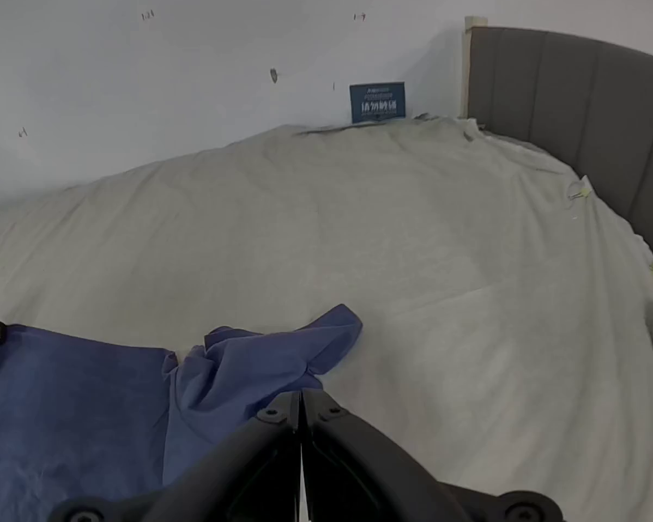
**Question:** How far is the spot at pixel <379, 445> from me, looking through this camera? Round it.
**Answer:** Looks like 7cm.

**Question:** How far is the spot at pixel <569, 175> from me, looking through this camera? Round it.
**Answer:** Looks like 44cm.

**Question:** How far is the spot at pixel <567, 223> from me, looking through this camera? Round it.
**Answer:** Looks like 37cm.

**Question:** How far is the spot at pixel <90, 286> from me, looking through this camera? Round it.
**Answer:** Looks like 38cm.

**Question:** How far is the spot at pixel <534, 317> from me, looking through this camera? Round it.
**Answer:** Looks like 28cm.

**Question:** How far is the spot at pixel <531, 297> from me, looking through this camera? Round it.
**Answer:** Looks like 30cm.

